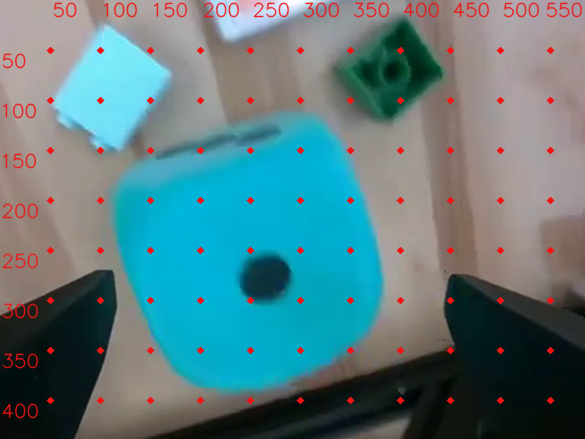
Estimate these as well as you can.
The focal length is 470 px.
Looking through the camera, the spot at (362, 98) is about 20.5 centimeters away.
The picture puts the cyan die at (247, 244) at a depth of 14.1 centimeters.
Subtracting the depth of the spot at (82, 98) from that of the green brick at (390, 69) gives 2.7 centimeters.
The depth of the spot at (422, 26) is 21.6 centimeters.
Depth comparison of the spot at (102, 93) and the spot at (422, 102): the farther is the spot at (422, 102).
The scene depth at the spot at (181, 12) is 18.9 centimeters.
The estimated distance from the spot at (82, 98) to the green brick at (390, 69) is 12.8 centimeters.
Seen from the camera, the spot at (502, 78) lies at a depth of 23.2 centimeters.
